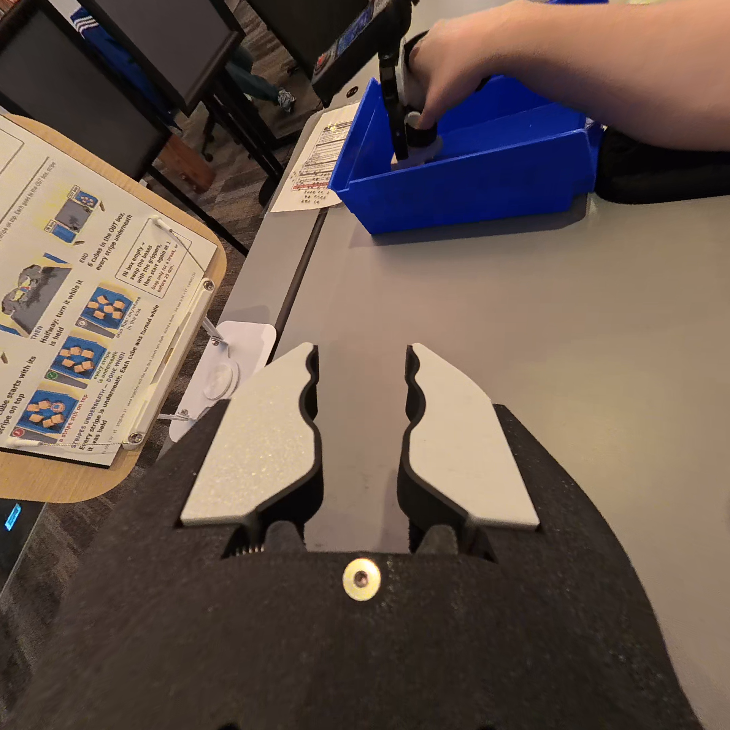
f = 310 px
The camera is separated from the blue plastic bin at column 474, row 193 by 355 mm.
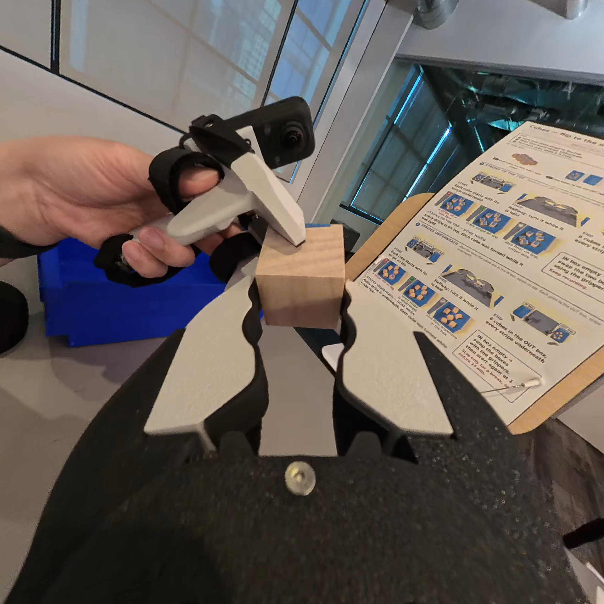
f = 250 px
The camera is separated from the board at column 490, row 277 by 354 mm.
